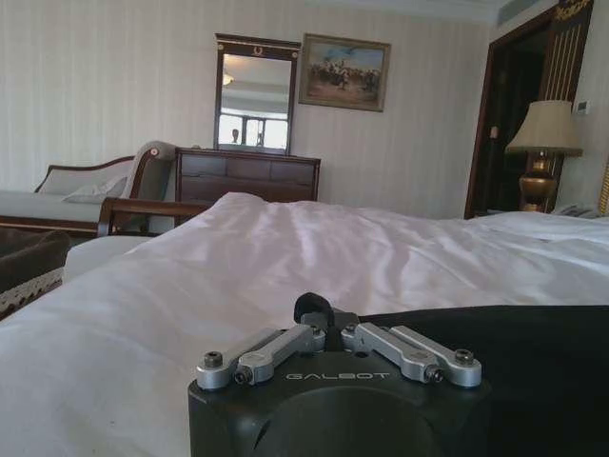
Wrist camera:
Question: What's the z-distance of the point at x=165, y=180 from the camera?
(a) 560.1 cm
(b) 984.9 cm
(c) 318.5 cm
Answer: (c)

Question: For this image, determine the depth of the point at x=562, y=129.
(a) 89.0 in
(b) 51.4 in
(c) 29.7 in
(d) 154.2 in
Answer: (a)

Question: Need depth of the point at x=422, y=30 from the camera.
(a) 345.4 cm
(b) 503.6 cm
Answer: (a)

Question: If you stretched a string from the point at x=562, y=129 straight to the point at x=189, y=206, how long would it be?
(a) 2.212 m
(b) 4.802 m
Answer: (a)

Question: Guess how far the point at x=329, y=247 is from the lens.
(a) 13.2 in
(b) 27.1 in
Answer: (b)

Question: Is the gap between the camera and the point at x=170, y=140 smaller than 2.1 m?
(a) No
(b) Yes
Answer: (a)

